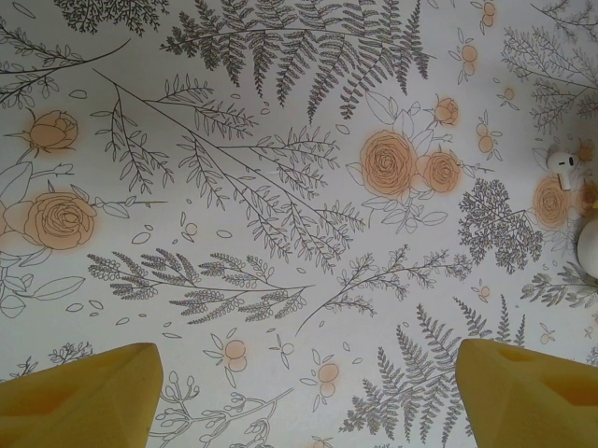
the spot at x=113, y=213 observed depth = 6.7 inches
real distance the spot at x=509, y=52 to the spot at x=113, y=213 = 10.9 inches
the spot at x=269, y=398 to the spot at x=283, y=263 straight line = 2.9 inches
